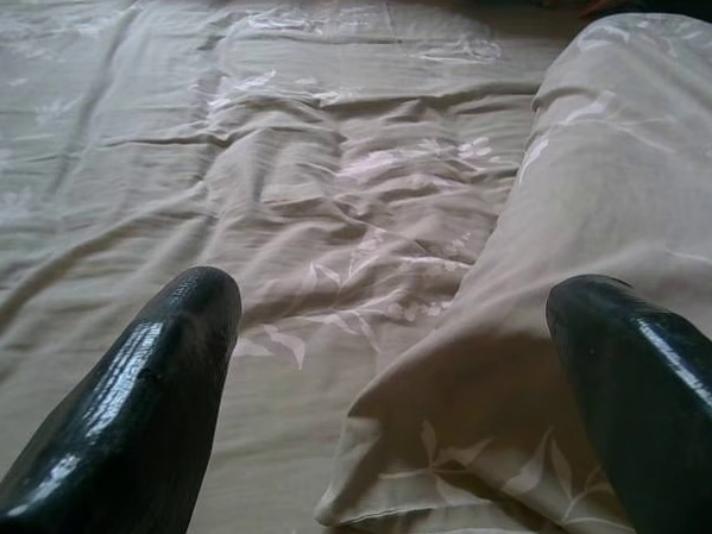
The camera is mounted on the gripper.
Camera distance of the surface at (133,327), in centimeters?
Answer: 7.3 cm.
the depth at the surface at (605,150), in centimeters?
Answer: 38.5 cm.
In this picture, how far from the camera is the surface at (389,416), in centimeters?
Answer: 29.9 cm.
